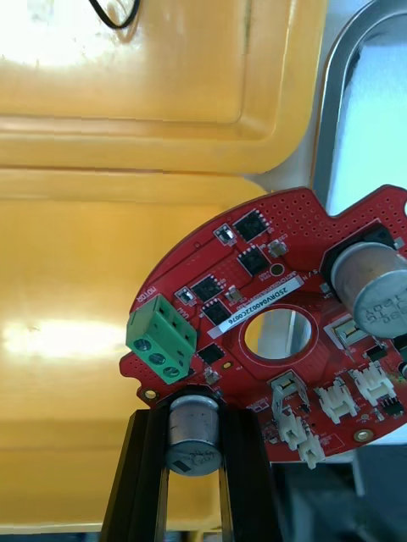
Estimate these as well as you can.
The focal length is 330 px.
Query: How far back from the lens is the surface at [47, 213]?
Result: Looks like 23 centimeters.
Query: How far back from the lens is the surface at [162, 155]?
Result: Looks like 16 centimeters.
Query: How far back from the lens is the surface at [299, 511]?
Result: Looks like 50 centimeters.
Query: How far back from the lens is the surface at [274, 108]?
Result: Looks like 15 centimeters.
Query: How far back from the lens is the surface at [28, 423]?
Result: Looks like 31 centimeters.
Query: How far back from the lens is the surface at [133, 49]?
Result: Looks like 19 centimeters.
